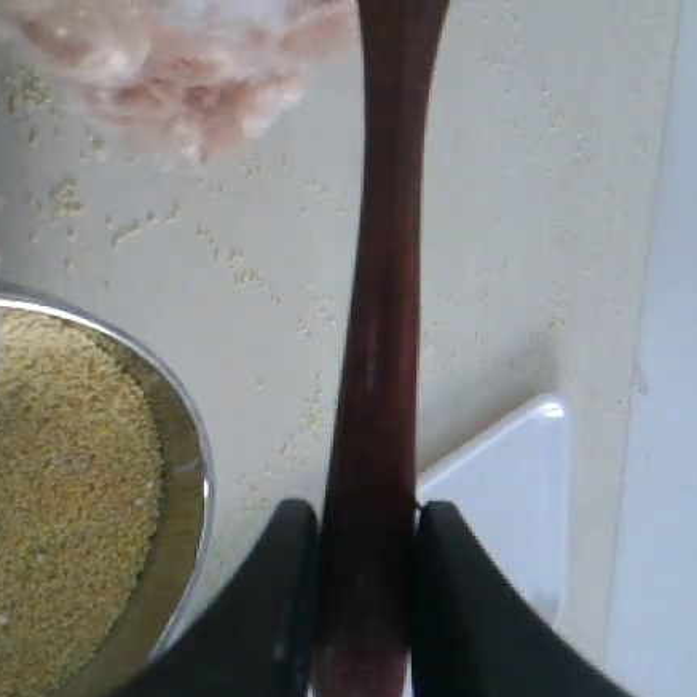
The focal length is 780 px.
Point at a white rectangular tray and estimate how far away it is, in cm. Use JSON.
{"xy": [503, 479], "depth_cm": 45.5}
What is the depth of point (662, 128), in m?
0.473
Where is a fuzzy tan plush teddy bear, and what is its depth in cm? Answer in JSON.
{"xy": [182, 63], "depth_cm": 15.0}
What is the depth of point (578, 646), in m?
0.605
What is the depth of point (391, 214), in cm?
11.2
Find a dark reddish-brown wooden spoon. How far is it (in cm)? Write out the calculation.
Position in the image: (383, 287)
Endpoints: (343, 362), (417, 367)
Size in the image = sqrt((417 - 343)^2 + (367 - 362)^2) = 74 px
Physical size: about 1.1 cm
Distance from the camera = focal length * physical size / size in the image = 780 * 1.1 / 74 = 11.6 cm
